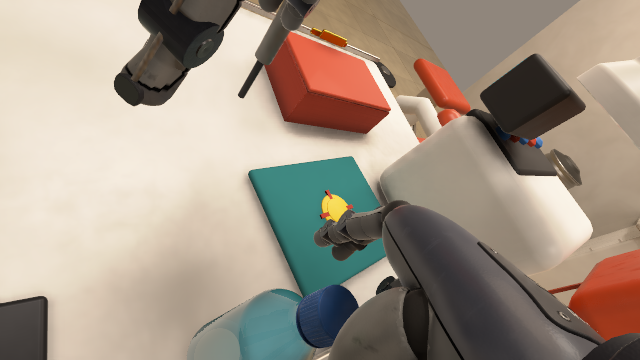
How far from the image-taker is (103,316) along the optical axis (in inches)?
9.30

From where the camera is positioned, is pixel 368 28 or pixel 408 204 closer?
pixel 408 204

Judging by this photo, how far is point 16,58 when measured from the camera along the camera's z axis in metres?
0.297

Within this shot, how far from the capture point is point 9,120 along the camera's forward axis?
267 mm

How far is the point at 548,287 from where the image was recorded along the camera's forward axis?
7.575 ft

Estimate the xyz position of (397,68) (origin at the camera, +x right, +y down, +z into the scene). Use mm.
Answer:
(894, -1287, 3435)

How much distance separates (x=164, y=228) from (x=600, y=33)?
13.521 ft

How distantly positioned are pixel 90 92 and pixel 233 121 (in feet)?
0.533

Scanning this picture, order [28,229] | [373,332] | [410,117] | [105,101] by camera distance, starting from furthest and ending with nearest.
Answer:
[410,117] → [105,101] → [28,229] → [373,332]

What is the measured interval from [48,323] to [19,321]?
0.017 meters

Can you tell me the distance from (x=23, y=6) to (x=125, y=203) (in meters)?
0.260

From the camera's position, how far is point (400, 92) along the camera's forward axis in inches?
121.93

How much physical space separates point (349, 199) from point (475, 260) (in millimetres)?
378

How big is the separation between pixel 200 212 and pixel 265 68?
1.034 ft

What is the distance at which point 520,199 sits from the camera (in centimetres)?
38.2

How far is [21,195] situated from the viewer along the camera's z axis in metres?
0.245

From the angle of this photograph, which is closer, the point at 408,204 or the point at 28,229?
the point at 408,204

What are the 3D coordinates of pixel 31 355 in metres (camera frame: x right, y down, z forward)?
(-0.193, 0.117, 0.199)

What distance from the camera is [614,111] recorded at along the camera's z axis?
266 millimetres

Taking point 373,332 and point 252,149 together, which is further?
point 252,149

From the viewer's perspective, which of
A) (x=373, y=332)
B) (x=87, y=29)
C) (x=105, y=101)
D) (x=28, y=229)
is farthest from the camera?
(x=87, y=29)

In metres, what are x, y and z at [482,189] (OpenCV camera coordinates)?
(0.221, 0.013, 0.406)

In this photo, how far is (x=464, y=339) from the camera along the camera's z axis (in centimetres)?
7.1
